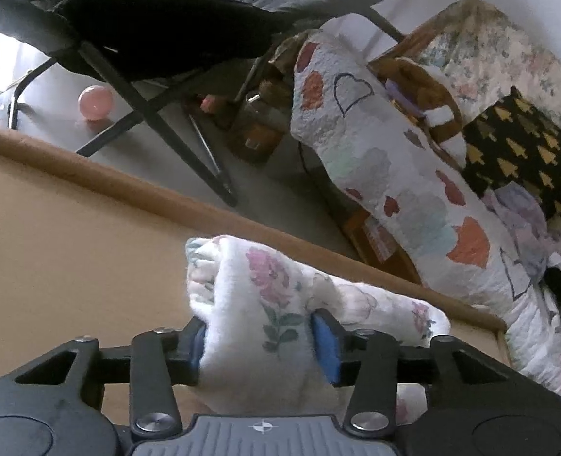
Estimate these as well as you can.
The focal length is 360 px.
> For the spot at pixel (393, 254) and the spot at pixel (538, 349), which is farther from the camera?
the spot at pixel (393, 254)
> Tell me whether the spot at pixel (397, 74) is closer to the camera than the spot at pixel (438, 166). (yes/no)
no
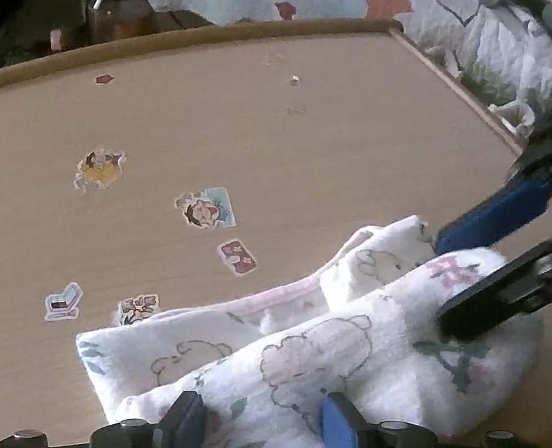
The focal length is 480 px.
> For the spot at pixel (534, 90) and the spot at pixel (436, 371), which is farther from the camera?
the spot at pixel (534, 90)
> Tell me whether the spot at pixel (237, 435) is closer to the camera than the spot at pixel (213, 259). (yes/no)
yes
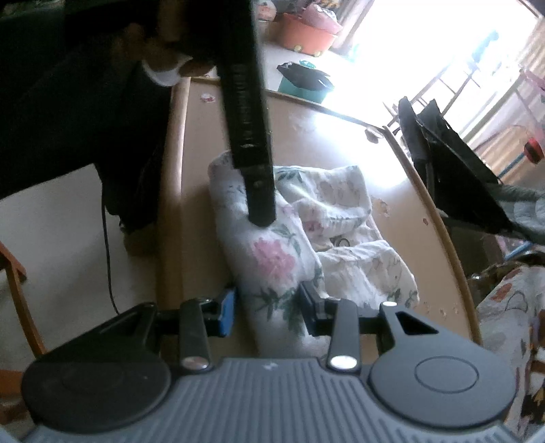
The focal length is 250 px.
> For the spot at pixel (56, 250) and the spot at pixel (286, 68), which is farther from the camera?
the spot at pixel (286, 68)
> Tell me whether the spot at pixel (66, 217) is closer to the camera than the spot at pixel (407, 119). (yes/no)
yes
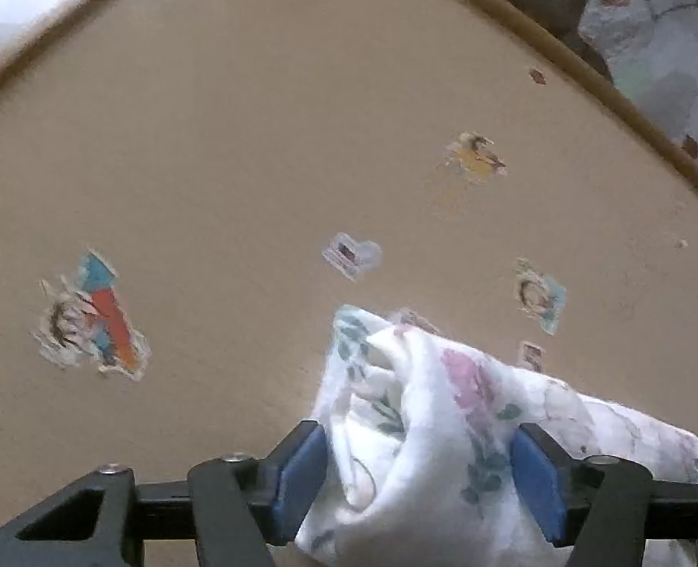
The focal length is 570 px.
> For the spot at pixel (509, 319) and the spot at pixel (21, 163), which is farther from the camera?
the spot at pixel (509, 319)
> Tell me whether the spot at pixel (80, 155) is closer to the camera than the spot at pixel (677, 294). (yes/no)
yes
